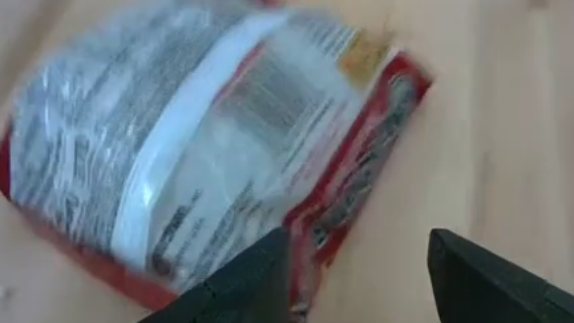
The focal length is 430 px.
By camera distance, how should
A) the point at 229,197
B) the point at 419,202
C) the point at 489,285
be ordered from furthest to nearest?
the point at 419,202
the point at 229,197
the point at 489,285

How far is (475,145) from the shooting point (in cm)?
17.8

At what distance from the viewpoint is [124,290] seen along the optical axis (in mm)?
126

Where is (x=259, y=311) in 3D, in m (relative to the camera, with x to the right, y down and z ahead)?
(-0.005, 0.026, 0.075)

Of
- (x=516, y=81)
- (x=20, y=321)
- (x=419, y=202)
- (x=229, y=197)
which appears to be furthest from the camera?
(x=516, y=81)

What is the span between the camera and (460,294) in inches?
3.30

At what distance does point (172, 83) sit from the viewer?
11.5 cm

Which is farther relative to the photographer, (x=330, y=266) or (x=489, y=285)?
(x=330, y=266)

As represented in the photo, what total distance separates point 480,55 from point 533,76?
2.8cm

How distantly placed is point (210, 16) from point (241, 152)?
45 mm

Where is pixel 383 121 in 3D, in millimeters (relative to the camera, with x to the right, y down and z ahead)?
(33, -14, 147)

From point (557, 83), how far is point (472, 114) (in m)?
0.056

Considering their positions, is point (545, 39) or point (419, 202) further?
point (545, 39)

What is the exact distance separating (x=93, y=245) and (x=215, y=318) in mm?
63

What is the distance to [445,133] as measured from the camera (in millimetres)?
178

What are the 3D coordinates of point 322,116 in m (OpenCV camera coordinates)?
(0.011, -0.013, 0.127)

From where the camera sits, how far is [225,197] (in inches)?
4.23

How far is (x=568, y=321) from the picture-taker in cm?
5.8

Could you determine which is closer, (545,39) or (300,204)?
(300,204)

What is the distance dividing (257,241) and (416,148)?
0.320 ft

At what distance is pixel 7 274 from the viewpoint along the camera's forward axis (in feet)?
0.441

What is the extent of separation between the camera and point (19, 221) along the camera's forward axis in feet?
0.465

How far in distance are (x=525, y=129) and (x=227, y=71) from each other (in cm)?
14.2
